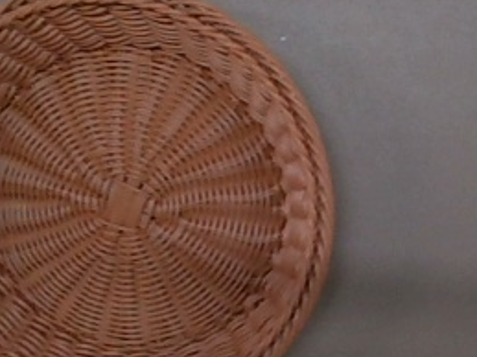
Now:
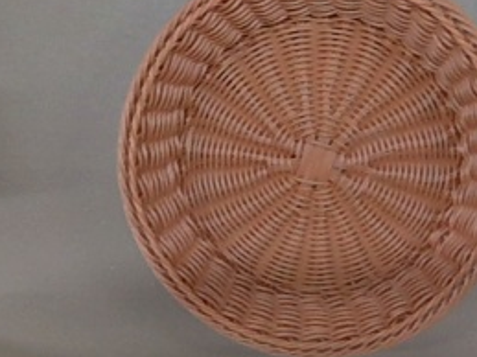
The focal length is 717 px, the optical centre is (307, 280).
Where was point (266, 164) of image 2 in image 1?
[69, 201]
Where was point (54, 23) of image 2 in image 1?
out of view
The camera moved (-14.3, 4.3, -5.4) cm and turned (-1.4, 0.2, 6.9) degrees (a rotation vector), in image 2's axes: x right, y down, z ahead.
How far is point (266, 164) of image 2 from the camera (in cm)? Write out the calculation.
Match in image 1: (69, 201)
Lens distortion: small
With the camera's turn undone = (69, 201) rotated by (1.4, -0.2, -6.9) degrees = (57, 213)
Shift in x = 57 - 266 = -209 px
Pixels from centre = 57 - 307 = -250 px
Depth = (focal length · move right - pixels from centre · move ahead) / shift = (717 · (-14.3) - (-250) · (-5.4)) / (-209) = (-10253.1 - 1350) / (-209) = -11603.1 / (-209) = 55.5 cm
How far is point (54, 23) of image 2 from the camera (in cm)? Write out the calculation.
Match in image 1: out of view, so can't triangulate
Depth by eye ≈ 55.7 cm
